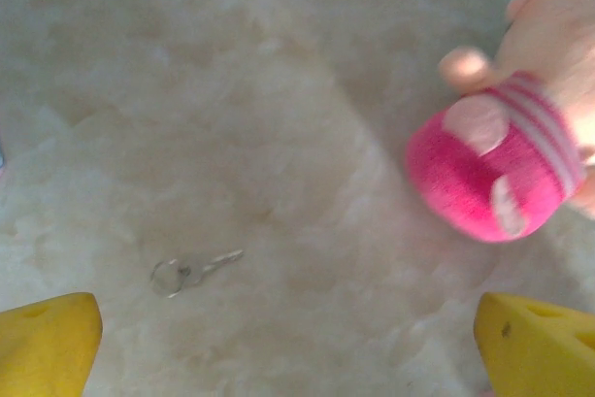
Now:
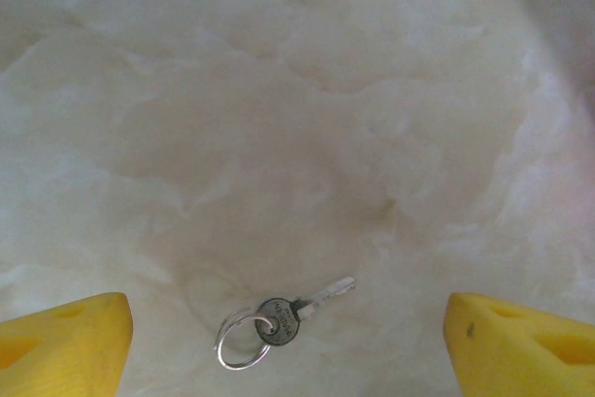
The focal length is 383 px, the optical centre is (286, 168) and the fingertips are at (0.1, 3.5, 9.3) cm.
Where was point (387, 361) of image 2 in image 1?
[260, 307]
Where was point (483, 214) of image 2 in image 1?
[329, 222]
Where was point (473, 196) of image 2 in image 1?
[322, 211]
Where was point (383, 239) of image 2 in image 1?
[263, 231]
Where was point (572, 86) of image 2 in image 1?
[387, 154]
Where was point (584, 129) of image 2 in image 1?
[396, 179]
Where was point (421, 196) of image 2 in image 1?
[290, 208]
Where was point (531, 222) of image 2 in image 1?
[361, 231]
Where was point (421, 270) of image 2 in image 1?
[286, 252]
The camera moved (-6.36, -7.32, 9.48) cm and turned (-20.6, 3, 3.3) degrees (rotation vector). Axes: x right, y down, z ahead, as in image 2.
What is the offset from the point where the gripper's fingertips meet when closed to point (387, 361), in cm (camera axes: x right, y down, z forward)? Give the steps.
Match in image 1: (260, 307)
Lens distortion: small
With the camera's turn undone = (260, 307) rotated by (20.6, -3, -3.3) degrees = (246, 166)
Shift in y = 166 - 361 = -195 px
Pixels from centre = 166 - 168 = -2 px
Depth = (focal length * move down - pixels from centre * move ahead) / shift = (383 * (-7.32) - (-2) * 9.48) / (-195) = (-2803.56 - (-18.96)) / (-195) = -2784.6 / (-195) = 14.3 cm
Right of the camera = (x - centre x) * depth / focal length = (387 - 286) * 14.3 / 383 = 3.8 cm
Down from the camera = (y - centre y) * depth / focal length = (361 - 168) * 14.3 / 383 = 7.2 cm
Offset = (right, down, depth) - fingertips = (3.8, 7.2, 14.3) - (0.1, 3.5, 9.3) = (3.7, 3.7, 5.0) cm
Would closing now pinch that exact spot? no
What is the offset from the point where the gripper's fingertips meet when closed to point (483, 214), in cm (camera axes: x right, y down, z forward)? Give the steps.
Match in image 1: (329, 222)
Lens distortion: small
With the camera's turn undone = (329, 222) rotated by (20.6, -3, -3.3) degrees = (308, 81)
Shift in x = 308 - 483 = -175 px
Pixels from centre = 308 - 286 = 22 px
Depth = (focal length * move right - pixels from centre * move ahead) / shift = (383 * (-6.36) - 22 * 9.48) / (-175) = (-2435.88 - 208.56) / (-175) = -2644.44 / (-175) = 15.1 cm
Right of the camera = (x - centre x) * depth / focal length = (483 - 286) * 15.1 / 383 = 7.8 cm
Down from the camera = (y - centre y) * depth / focal length = (214 - 168) * 15.1 / 383 = 1.8 cm
Offset = (right, down, depth) - fingertips = (7.8, 1.8, 15.1) - (0.1, 3.5, 9.3) = (7.7, -1.7, 5.8) cm
Would closing now pinch that exact spot? no
